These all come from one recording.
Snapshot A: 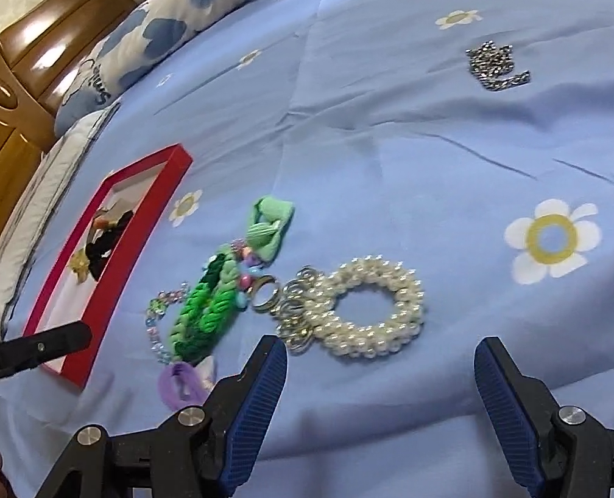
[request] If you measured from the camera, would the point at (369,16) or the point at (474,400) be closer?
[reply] The point at (474,400) is nearer.
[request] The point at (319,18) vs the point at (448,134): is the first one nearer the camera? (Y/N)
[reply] N
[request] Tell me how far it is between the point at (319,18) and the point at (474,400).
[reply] Approximately 543 mm.
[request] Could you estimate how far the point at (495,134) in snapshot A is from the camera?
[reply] Looks like 205 mm.
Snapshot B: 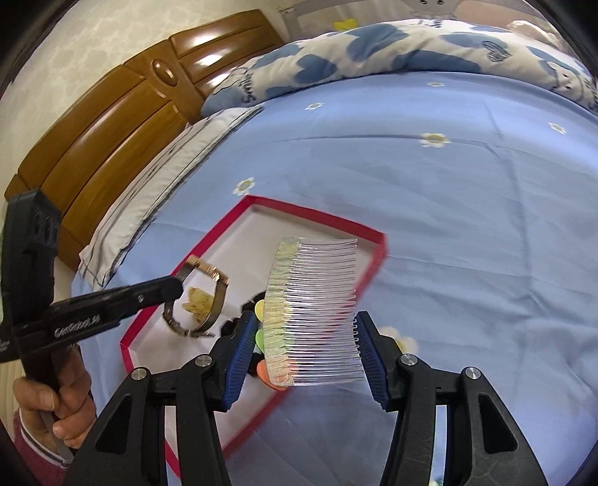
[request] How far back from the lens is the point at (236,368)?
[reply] Estimated at 80 mm.
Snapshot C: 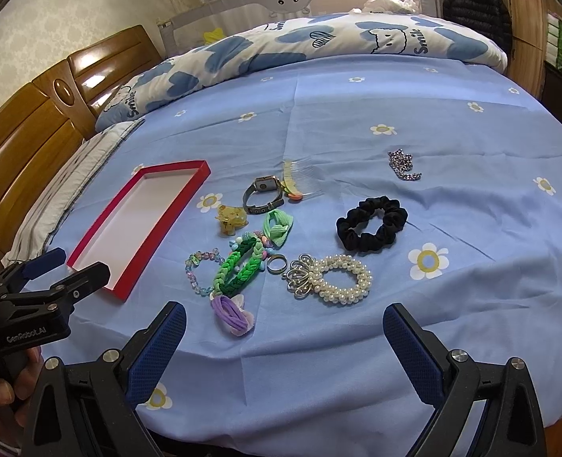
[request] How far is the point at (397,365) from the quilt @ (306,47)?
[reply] Estimated: 984 mm.
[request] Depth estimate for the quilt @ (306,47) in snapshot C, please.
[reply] I'd say 738 mm.
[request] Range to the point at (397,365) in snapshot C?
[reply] About 160 mm.
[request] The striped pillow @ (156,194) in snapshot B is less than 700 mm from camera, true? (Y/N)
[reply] Y
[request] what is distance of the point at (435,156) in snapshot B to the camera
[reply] Roughly 250 mm.
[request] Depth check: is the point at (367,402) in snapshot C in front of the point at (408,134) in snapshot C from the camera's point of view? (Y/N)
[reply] Y
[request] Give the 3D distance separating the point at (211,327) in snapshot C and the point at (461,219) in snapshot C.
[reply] Roughly 316 mm in a straight line.
